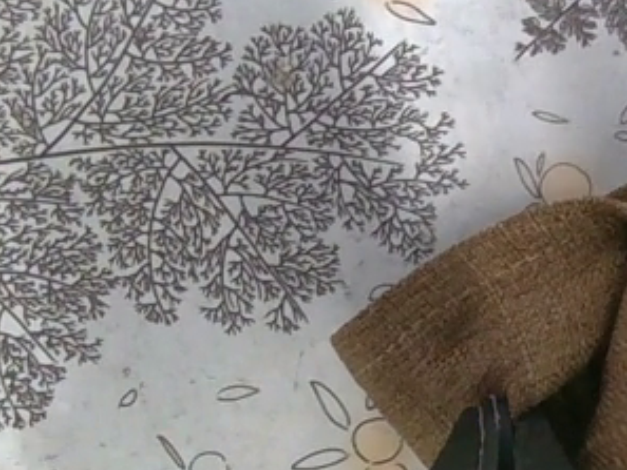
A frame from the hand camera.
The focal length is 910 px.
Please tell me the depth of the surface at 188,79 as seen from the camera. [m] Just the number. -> 0.179
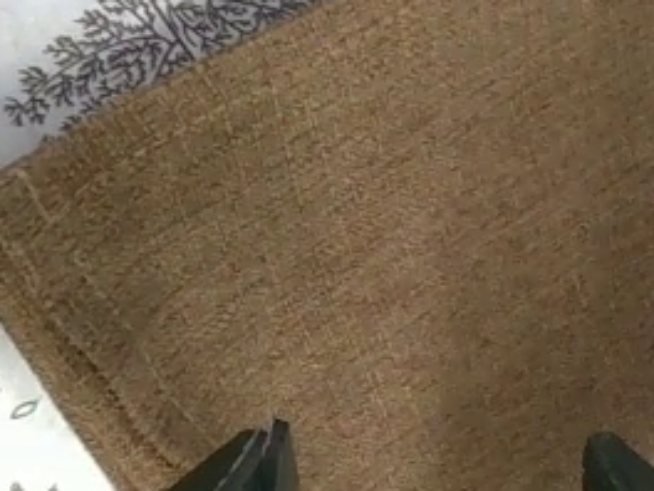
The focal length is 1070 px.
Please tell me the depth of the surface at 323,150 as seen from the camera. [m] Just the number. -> 0.177
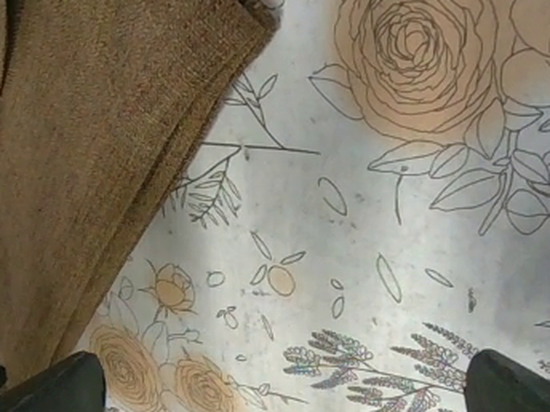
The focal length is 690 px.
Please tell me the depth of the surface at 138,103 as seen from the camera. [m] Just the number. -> 0.190
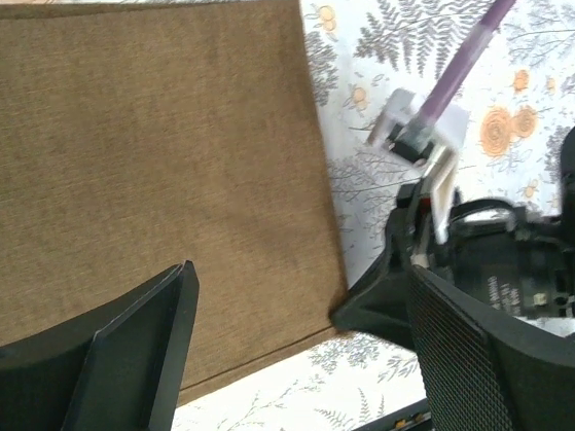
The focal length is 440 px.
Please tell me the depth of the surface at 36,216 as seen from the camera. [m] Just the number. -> 0.242
